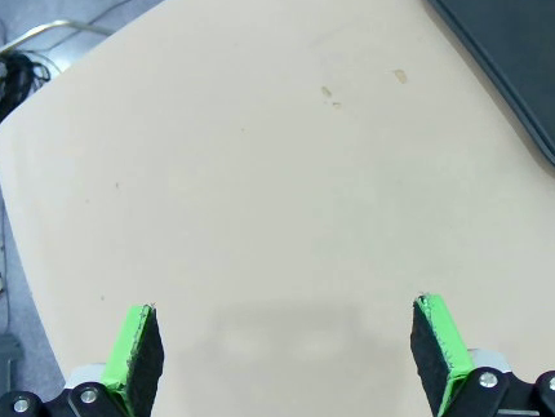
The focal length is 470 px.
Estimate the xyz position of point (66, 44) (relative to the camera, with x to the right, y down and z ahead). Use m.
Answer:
(-0.792, -0.592, 1.543)

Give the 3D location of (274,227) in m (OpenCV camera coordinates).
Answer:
(-0.002, 0.014, 0.336)

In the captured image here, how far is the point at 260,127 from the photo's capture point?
35.2cm

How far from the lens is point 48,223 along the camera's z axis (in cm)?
38.7

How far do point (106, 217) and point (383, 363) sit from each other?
9.65 inches

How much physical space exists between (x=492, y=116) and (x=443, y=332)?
0.245 meters

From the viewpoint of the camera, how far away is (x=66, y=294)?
371mm

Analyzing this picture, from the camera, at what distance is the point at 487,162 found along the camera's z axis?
0.306 metres

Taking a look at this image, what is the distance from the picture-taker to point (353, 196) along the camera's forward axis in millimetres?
326

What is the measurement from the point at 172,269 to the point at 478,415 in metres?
0.293

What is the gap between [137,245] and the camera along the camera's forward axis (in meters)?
0.361

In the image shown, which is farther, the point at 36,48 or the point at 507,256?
the point at 36,48

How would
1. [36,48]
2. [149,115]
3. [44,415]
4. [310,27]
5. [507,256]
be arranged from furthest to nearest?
[36,48] > [149,115] > [310,27] > [507,256] > [44,415]

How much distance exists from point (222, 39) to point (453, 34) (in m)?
0.188

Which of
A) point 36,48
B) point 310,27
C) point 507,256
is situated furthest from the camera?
point 36,48

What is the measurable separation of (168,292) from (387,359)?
0.169 meters

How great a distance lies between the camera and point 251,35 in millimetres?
367

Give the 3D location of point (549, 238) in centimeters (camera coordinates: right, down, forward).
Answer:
(18.7, 2.3, 28.6)

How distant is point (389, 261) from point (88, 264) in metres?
0.242

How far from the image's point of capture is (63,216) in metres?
0.384

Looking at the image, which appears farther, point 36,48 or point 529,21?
point 36,48

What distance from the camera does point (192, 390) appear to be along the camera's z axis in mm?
331

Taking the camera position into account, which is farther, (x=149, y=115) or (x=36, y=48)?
(x=36, y=48)
